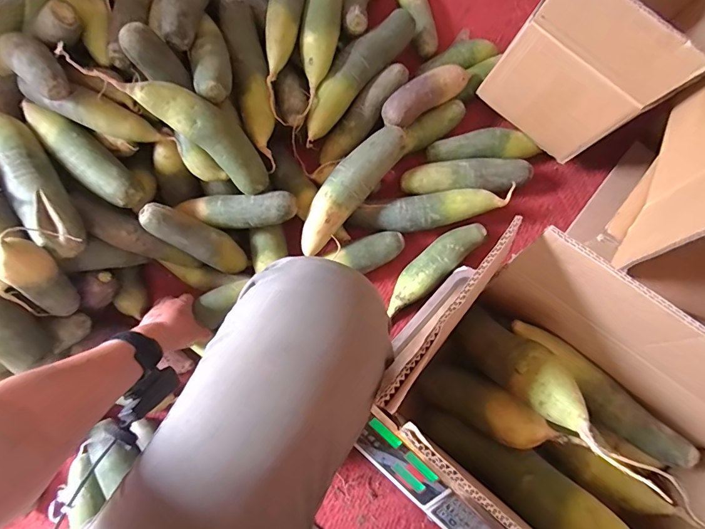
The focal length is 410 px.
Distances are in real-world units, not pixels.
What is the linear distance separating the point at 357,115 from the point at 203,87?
0.855 feet

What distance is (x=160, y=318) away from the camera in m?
0.55

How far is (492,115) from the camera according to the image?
2.577ft

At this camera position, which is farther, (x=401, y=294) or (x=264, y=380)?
(x=401, y=294)

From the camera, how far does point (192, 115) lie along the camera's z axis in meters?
0.56

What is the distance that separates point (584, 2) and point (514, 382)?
1.493 ft

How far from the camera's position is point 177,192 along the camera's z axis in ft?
2.17

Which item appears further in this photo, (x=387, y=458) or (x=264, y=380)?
(x=387, y=458)

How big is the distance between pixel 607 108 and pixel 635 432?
443 millimetres

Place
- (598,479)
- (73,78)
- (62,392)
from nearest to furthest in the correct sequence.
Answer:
(62,392) → (598,479) → (73,78)

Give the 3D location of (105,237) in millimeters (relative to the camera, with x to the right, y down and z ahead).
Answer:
(-356, -38, 595)

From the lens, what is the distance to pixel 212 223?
2.111ft

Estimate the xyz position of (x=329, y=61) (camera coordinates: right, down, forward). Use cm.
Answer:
(-3.6, -32.9, 66.8)

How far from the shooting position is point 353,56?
67.5 cm

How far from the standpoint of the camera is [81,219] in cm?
58.6

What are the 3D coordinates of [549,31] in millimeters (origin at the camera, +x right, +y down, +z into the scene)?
(270, -319, 564)

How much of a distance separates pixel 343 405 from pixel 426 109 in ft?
1.86

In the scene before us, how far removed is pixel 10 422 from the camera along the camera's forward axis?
289 mm

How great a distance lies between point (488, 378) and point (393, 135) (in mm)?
406

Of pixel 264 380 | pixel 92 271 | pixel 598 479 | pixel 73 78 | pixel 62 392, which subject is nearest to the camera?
pixel 264 380

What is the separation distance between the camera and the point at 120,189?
1.907ft

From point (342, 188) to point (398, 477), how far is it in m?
0.45

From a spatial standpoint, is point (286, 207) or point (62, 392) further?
point (286, 207)
